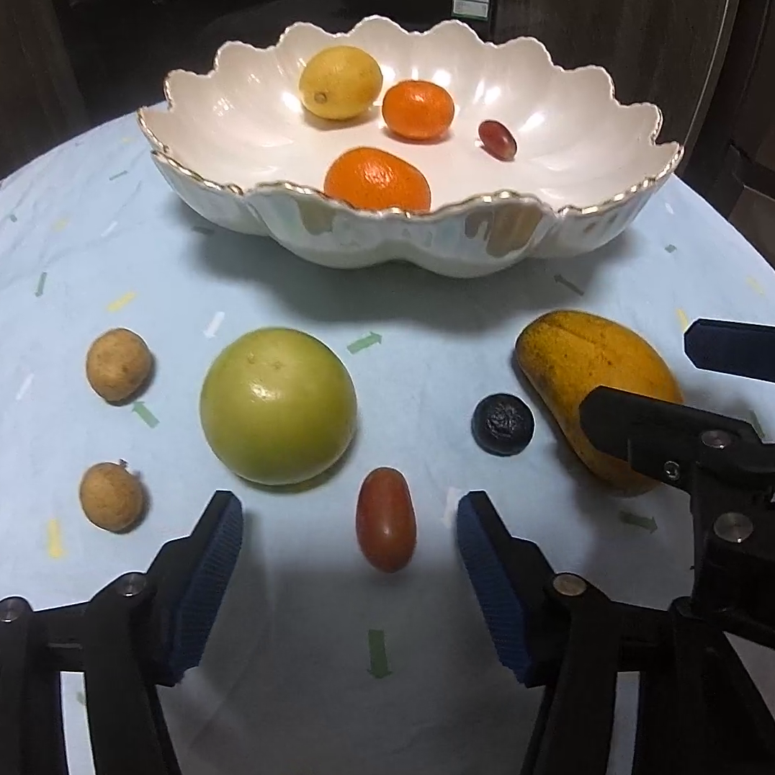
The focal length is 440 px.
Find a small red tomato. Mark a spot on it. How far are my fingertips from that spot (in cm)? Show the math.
Where the fingertips would meet: pixel (347, 502), depth: about 13.1 cm
Small red tomato: pixel (385, 519), depth: about 11.9 cm
Forward = object depth - fingertip depth = 11.9 - 13.1 = -1.2 cm
Right of the fingertips: about 1.1 cm
Down from the fingertips: about 0.2 cm
Straight-line distance = sqrt(forward^2 + right^2 + down^2) = sqrt((-1.2)^2 + 1.1^2 + 0.2^2) = 1.6 cm
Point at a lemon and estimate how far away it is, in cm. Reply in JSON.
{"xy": [341, 82], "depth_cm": 22.8}
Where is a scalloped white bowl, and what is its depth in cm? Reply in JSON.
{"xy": [592, 220], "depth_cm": 12.8}
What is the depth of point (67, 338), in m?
0.175
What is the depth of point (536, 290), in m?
0.182
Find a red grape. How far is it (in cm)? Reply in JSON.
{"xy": [498, 139], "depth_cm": 22.6}
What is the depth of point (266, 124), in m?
0.246
